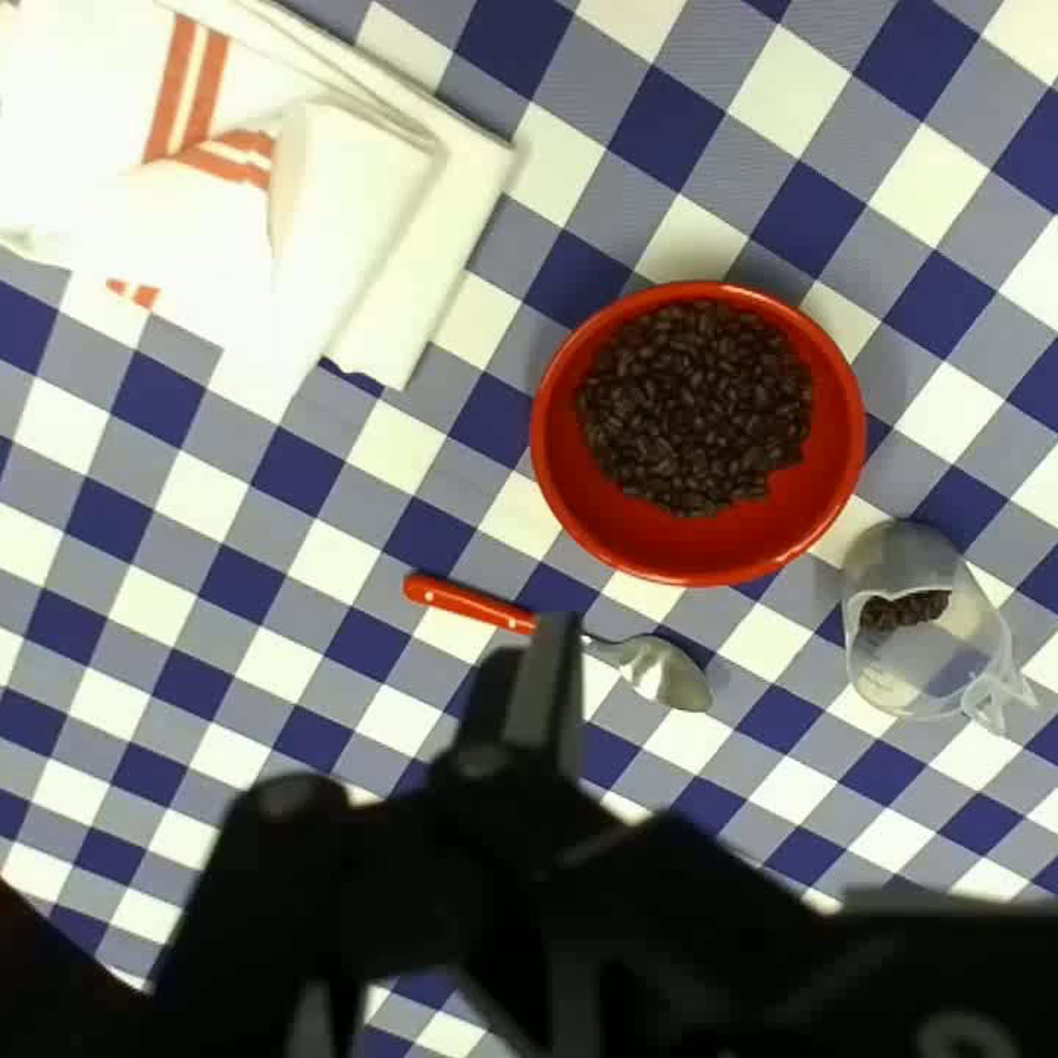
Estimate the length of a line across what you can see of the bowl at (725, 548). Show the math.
Real size ~ 16.4 cm
Edge pixels: (531, 434), (864, 434)
Size in pixels = 864 - 531 = 333 px
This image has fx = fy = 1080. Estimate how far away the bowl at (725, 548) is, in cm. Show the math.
Distance from the camera = focal length * real size / size in pixels = 1080 * 16.4 / 333 = 53.2 cm
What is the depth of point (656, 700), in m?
0.64
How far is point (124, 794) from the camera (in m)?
0.73
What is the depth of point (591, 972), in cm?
9.6
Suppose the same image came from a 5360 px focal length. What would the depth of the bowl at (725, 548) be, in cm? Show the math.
Distance from the camera = focal length * real size / size in pixels = 5360 * 16.4 / 333 = 264.0 cm
